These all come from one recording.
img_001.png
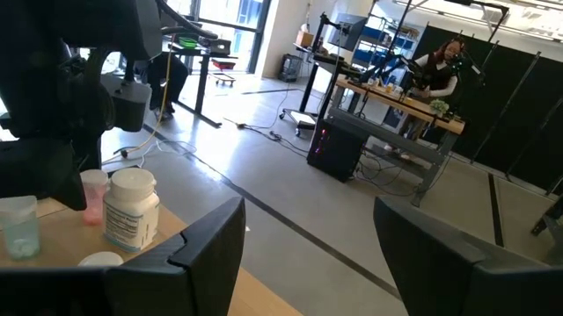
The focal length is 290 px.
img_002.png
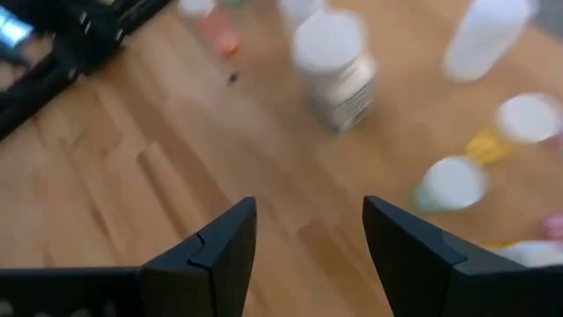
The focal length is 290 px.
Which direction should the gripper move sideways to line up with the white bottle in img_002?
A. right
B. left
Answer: A
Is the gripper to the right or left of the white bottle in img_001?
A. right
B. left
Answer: A
